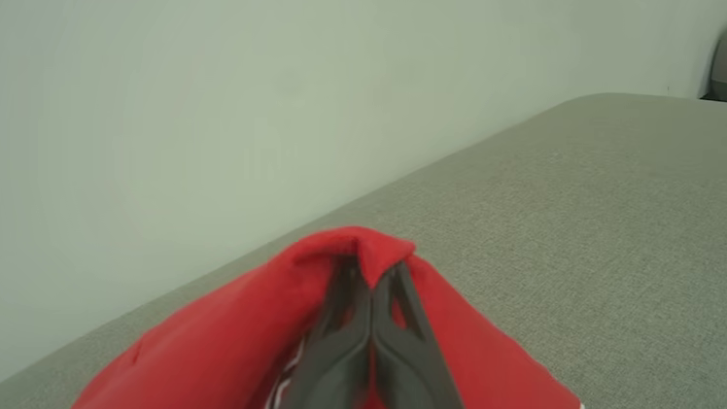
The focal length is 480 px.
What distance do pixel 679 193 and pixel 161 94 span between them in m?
0.47

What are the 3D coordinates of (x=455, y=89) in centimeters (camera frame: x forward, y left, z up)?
(63.3, -11.9, 14.7)

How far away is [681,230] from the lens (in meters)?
0.37

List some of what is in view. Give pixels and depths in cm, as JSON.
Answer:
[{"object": "seat", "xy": [693, 256], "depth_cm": 34.0}, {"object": "wall", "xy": [62, 63], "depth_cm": 37.5}]

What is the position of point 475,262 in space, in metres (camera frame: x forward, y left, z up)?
(0.360, -0.085, -0.044)

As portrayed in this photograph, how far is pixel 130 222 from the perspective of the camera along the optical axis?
43.8 centimetres

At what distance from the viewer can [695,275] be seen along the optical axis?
32.1cm

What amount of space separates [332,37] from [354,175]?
151mm

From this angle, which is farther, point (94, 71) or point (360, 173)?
point (360, 173)

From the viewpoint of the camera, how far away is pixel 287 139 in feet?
1.66

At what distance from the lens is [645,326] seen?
0.28 m

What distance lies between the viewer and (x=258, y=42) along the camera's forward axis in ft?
1.51

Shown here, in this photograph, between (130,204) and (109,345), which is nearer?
(109,345)

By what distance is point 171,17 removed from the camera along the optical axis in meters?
0.41

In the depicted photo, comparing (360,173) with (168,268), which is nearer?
(168,268)

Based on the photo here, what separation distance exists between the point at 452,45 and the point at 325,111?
0.640 feet

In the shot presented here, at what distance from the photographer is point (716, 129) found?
56.1cm

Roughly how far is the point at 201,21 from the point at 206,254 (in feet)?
0.70
